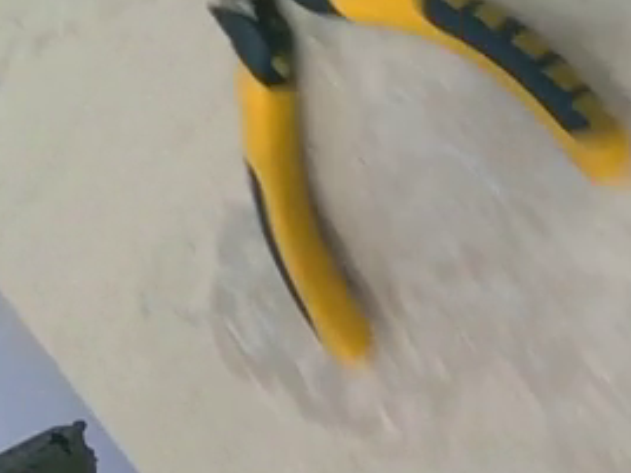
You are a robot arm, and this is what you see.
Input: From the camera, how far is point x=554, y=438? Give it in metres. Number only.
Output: 0.253
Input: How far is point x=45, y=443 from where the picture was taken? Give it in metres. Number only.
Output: 0.135
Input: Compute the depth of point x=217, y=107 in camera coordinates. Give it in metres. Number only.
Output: 0.280
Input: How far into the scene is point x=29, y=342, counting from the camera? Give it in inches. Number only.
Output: 14.4
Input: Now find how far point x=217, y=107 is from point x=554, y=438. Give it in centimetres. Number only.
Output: 12.5
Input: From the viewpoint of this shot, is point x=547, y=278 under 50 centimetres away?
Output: Yes.
